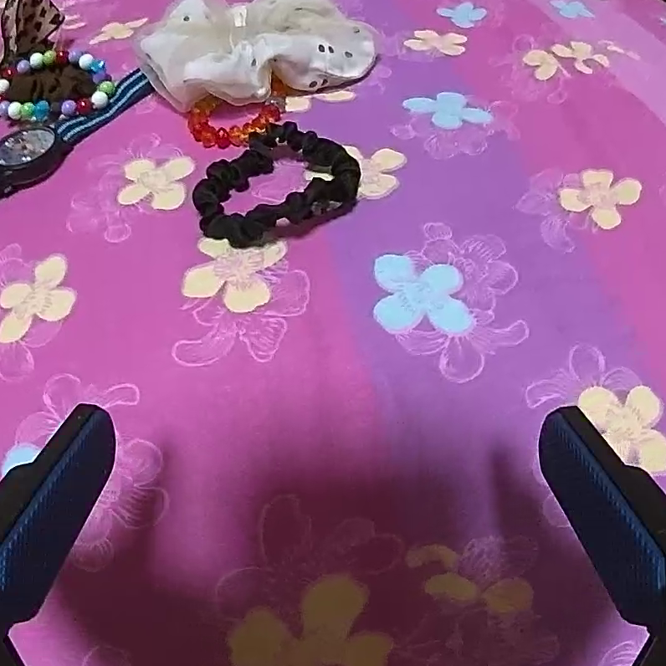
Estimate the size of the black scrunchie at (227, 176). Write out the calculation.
Actual span ≈ 6.8 cm
Opposite edges: (197, 209), (348, 153)
Span in the image = √((348 − 197)² + (209 − 153)²) = 161 px
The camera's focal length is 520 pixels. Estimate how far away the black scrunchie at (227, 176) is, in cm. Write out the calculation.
Depth = focal length × actual span ÷ span in the image = 520 × 6.8 ÷ 161 = 22.0 cm
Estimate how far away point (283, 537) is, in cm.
13.4
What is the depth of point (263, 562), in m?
0.129
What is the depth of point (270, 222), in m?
0.199
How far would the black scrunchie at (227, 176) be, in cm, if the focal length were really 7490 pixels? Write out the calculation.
Depth = focal length × actual span ÷ span in the image = 7490 × 6.8 ÷ 161 = 316.3 cm
